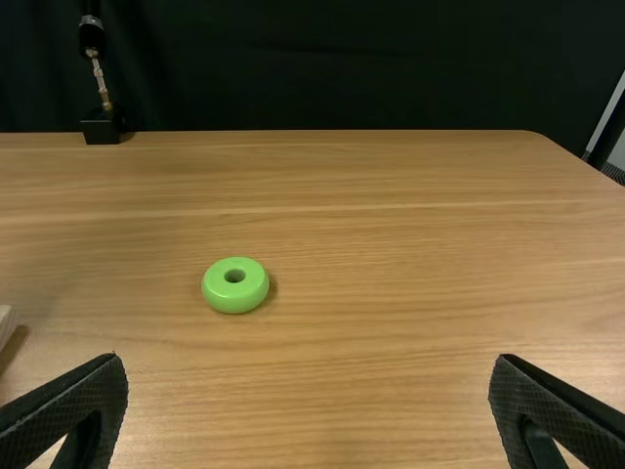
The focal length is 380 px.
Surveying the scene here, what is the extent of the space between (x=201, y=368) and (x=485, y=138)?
21.74 inches

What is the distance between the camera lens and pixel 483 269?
348mm

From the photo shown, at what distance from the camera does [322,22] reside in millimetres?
618

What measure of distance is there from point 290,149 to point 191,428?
397 mm

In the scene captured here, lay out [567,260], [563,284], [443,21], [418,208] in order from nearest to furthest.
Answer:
[563,284]
[567,260]
[418,208]
[443,21]

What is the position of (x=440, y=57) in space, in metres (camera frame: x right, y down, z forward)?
(0.235, -0.313, 0.657)

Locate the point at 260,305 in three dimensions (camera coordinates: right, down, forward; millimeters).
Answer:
(-37, 55, 305)

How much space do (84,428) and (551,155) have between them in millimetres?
646

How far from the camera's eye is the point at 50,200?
417 mm

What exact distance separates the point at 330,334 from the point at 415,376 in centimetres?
6.6

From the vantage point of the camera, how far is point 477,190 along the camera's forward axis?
1.527ft

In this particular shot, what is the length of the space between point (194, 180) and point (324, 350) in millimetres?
285

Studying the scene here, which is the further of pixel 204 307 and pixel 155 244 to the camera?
pixel 155 244

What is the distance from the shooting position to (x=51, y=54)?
606 millimetres

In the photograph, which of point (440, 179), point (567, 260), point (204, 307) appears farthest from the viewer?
point (440, 179)

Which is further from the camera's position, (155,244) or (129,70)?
(129,70)

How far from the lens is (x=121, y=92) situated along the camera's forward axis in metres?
0.66

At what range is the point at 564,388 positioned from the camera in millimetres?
71

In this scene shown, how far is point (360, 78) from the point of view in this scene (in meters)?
0.67

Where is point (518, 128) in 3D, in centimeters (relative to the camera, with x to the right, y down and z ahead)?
(41.8, -21.3, 74.3)

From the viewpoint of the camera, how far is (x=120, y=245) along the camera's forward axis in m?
0.36

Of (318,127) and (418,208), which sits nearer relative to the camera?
(418,208)
